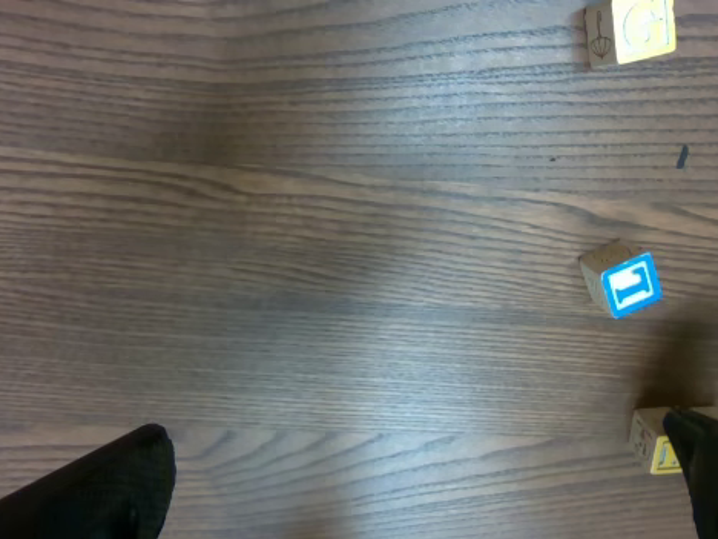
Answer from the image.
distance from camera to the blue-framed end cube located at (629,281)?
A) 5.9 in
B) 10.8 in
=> B)
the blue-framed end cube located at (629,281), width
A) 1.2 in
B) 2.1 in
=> A)
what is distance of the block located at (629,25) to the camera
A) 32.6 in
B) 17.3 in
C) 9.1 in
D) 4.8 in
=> C)
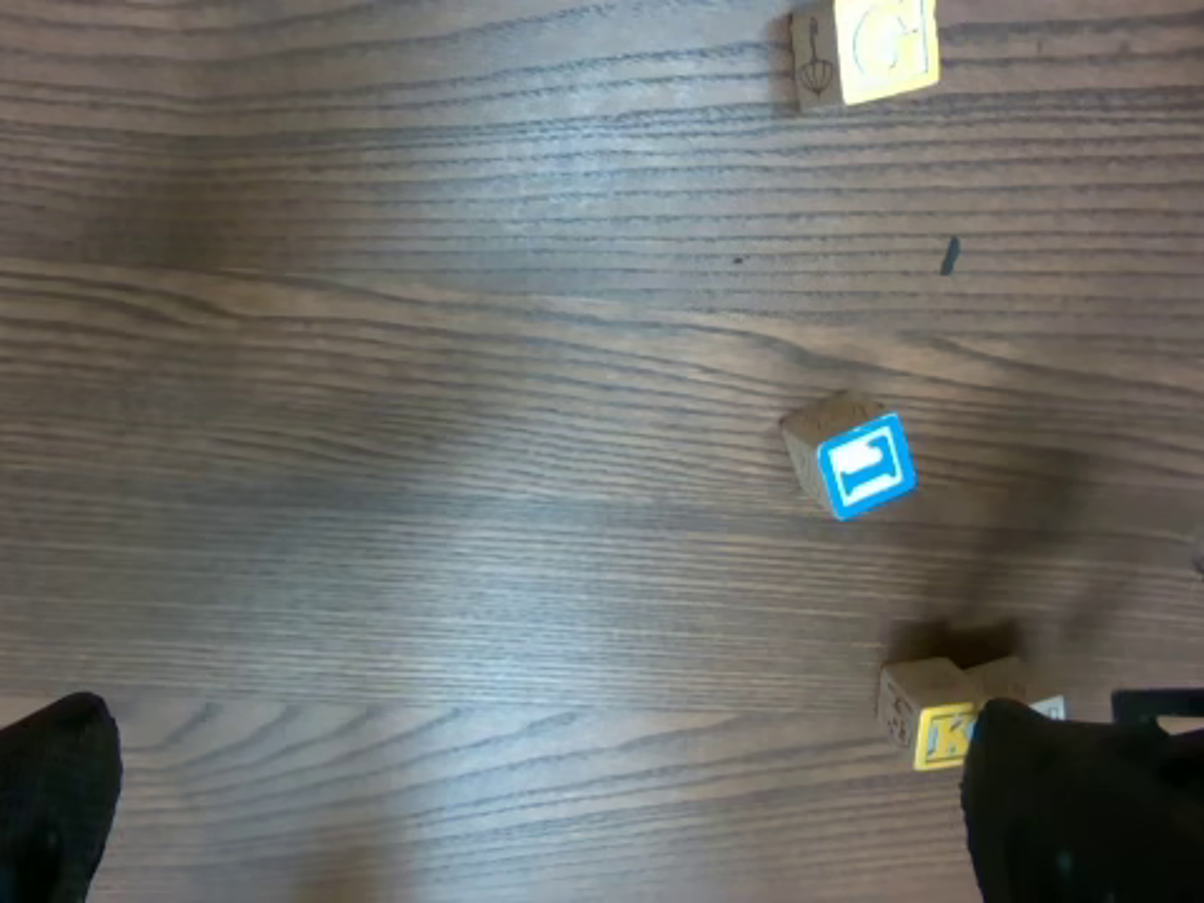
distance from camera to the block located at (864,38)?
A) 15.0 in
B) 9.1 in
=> B)
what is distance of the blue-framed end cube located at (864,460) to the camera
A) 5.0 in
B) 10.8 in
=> B)
